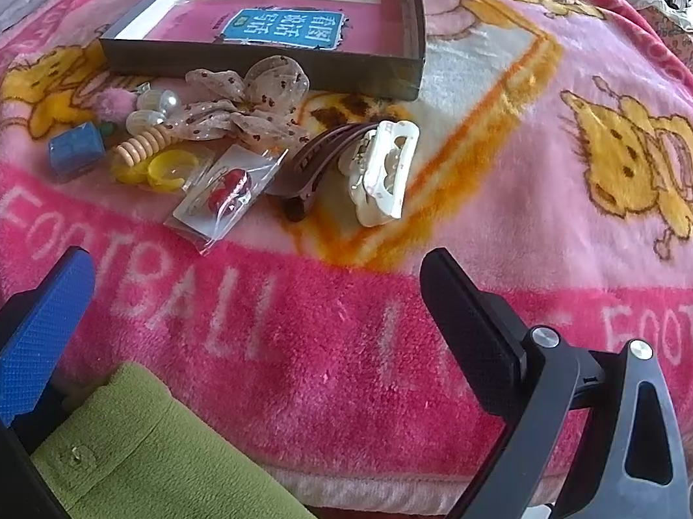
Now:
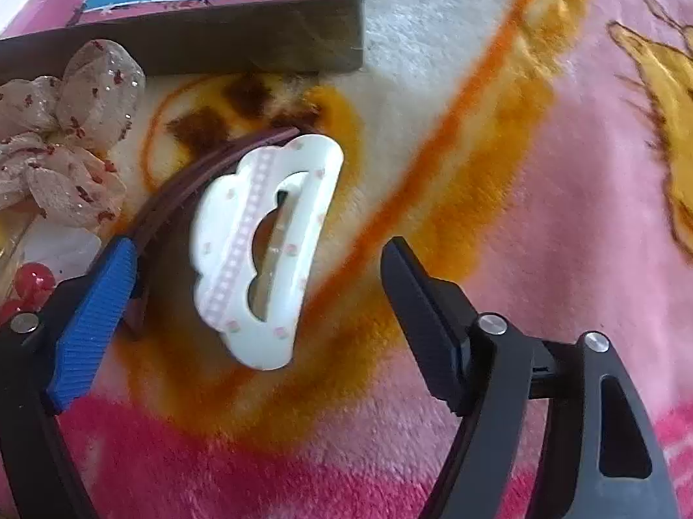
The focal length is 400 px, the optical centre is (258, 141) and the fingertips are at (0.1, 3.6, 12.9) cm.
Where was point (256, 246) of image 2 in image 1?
[386, 163]
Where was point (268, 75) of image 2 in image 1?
[365, 96]
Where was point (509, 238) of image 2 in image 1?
[494, 179]
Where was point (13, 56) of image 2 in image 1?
[169, 55]
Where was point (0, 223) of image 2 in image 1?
[195, 151]
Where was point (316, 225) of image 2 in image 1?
[410, 159]
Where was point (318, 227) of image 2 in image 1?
[410, 160]
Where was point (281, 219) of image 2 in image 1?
[397, 153]
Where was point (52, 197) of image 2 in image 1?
[262, 131]
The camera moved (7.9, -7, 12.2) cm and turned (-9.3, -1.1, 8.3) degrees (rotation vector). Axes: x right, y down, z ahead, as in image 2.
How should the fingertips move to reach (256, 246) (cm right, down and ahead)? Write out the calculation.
In image 1: (386, 163)
Lens distortion: small
Corrected for the turn = (386, 163) rotated by (9.3, 1.1, -8.3) degrees = (393, 78)
Shift in y = 78 - 246 = -168 px
Pixels from centre = 78 - 141 = -63 px
Depth = (focal length * move down - pixels from centre * move ahead) / shift = (400 * (-7) - (-63) * 12.2) / (-168) = (-2800 - (-768.6)) / (-168) = -2031.4 / (-168) = 12.1 cm
Right of the camera = (x - centre x) * depth / focal length = (256 - 258) * 12.1 / 400 = -0.1 cm
Down from the camera = (y - centre y) * depth / focal length = (246 - 141) * 12.1 / 400 = 3.2 cm
Offset = (right, down, depth) - fingertips = (-0.1, 3.2, 12.1) - (0.1, 3.6, 12.9) = (-0.2, -0.4, -0.8) cm
Between the fingers? yes
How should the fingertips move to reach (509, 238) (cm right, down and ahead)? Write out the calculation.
In image 1: (494, 179)
Lens distortion: too large to triangulate
Estimated depth ~ 11.5 cm
Right of the camera ~ 8.6 cm
Down from the camera ~ 3.3 cm
Offset = (right, down, depth) - fingertips = (8.6, 3.3, 11.5) - (0.1, 3.6, 12.9) = (8.5, -0.3, -1.4) cm
Between the fingers? no
